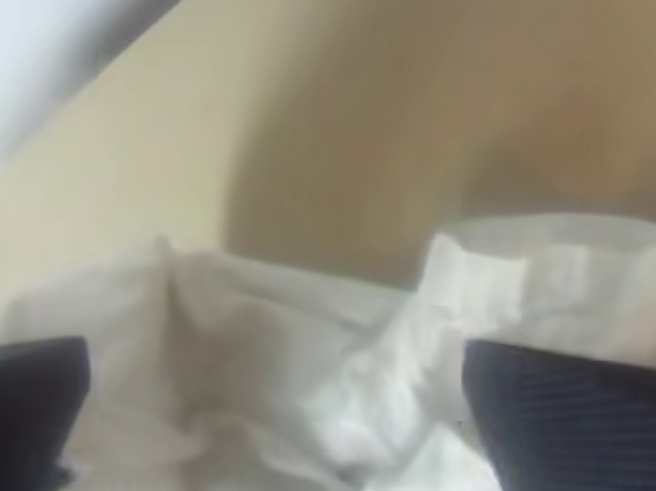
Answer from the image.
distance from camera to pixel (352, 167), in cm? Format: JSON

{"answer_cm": 37.7}

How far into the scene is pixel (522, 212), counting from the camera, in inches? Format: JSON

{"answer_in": 11.9}

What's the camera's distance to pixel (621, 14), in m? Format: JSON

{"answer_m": 0.267}

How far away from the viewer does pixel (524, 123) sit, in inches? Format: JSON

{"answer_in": 11.9}

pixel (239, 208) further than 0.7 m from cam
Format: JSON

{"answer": false}

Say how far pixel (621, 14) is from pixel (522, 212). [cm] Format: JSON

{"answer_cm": 10.7}

